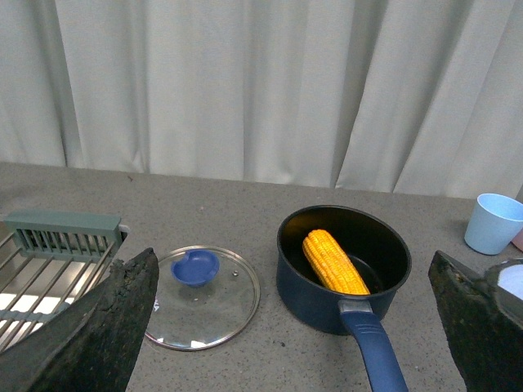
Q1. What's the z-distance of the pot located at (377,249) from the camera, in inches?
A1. Somewhere near 18.5 inches.

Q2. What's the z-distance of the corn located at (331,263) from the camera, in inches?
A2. Somewhere near 16.8 inches.

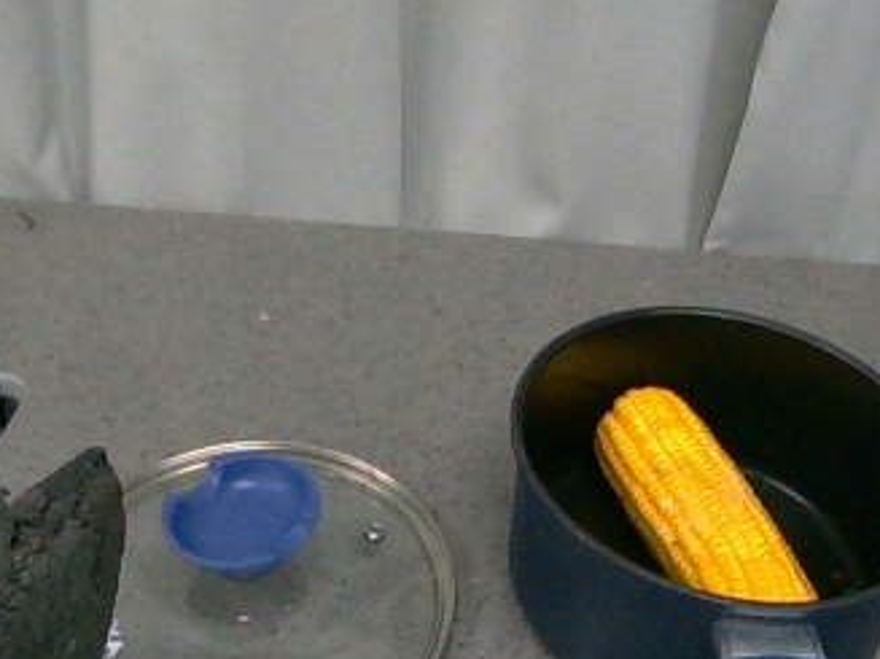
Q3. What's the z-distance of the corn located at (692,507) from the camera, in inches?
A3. Somewhere near 16.6 inches.

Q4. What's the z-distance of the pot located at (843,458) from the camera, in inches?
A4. Somewhere near 18.4 inches.

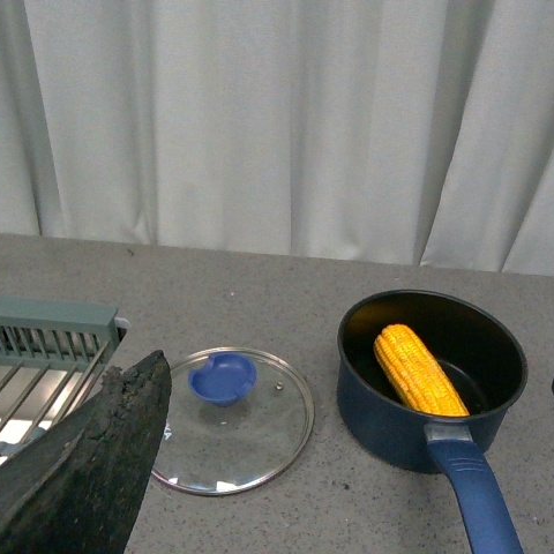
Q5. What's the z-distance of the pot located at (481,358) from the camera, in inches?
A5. Somewhere near 18.5 inches.

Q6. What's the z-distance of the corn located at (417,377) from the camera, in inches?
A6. Somewhere near 16.5 inches.

